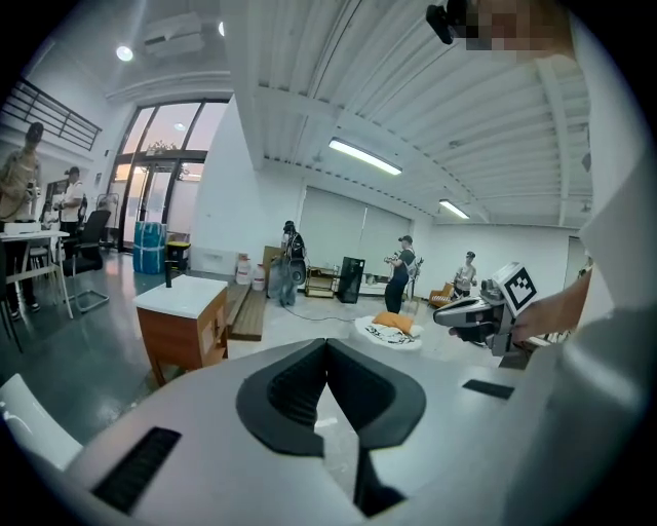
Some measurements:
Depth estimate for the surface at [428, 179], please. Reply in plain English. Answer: Maybe 2.54 m.
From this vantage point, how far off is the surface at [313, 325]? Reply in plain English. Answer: It's about 2.24 m away.
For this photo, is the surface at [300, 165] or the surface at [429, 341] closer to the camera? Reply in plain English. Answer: It looks like the surface at [429, 341] is nearer.
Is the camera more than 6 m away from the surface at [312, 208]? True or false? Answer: False.
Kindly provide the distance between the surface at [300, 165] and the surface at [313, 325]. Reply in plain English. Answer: ~3.39 m
